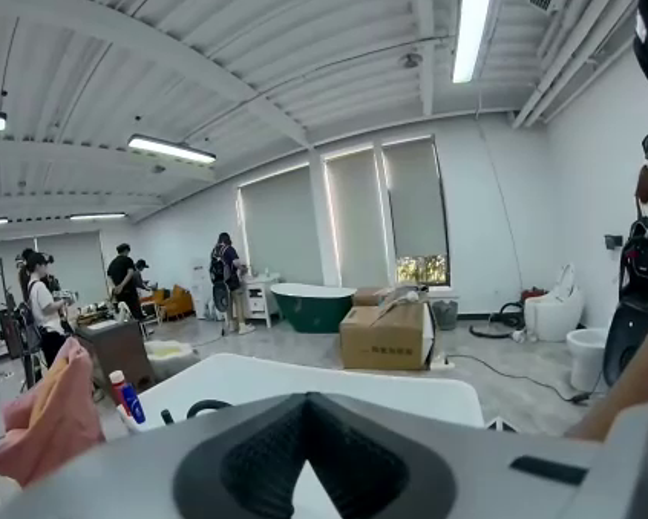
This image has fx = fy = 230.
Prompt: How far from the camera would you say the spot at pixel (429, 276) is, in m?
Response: The depth is 3.30 m.

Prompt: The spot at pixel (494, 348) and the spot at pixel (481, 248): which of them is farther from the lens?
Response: The spot at pixel (481, 248).

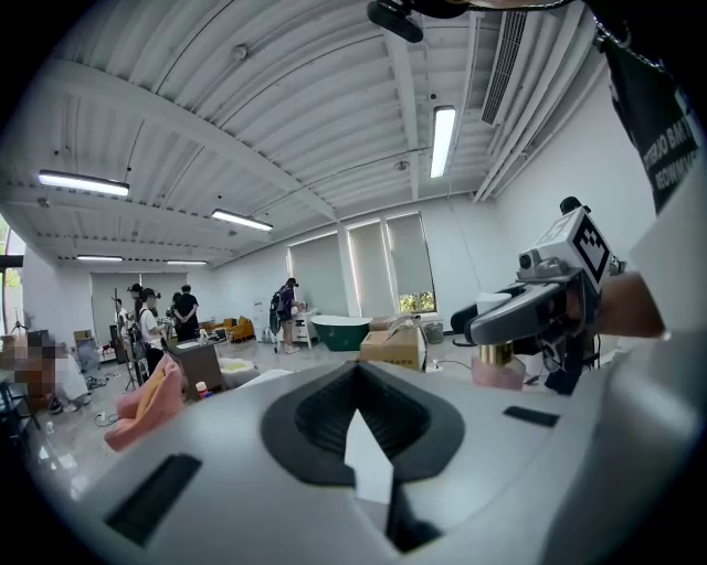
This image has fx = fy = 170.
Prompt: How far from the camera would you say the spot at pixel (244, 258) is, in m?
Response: The depth is 4.85 m.

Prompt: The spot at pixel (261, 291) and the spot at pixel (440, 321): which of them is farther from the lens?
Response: The spot at pixel (261, 291).

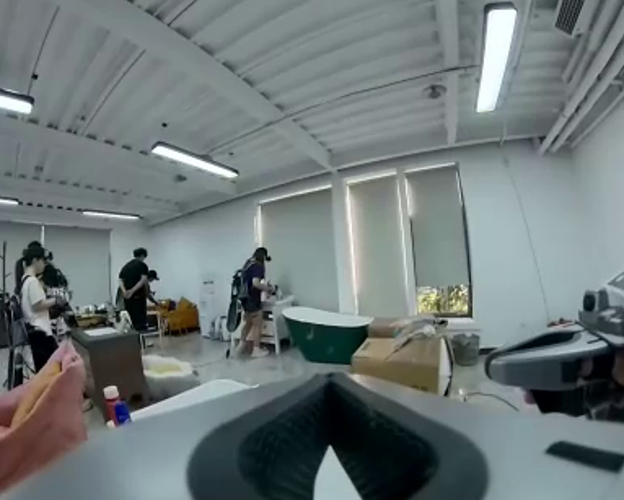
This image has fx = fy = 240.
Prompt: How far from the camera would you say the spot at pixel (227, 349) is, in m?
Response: The depth is 3.86 m.

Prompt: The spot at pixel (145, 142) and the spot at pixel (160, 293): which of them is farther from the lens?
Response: The spot at pixel (160, 293).

